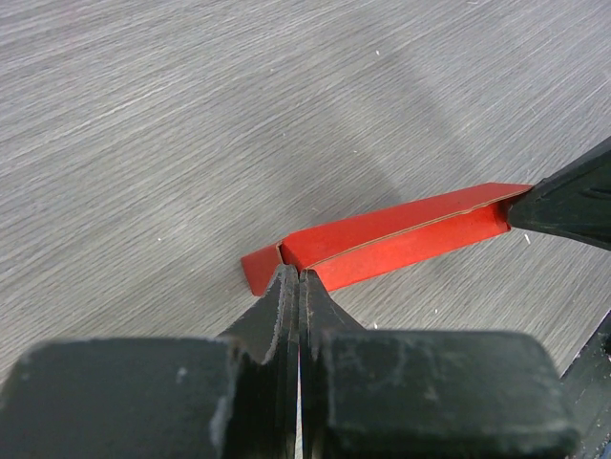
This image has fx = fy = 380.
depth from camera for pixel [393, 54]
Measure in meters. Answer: 0.302 meters from the camera.
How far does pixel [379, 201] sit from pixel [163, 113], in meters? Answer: Best guess: 0.154 meters.
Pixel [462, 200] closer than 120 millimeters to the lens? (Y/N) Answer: N
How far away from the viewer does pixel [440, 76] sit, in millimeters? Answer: Around 313 millimeters.
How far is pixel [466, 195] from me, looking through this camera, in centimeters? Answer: About 19.0 centimeters.
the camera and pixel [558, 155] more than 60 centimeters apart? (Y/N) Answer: N
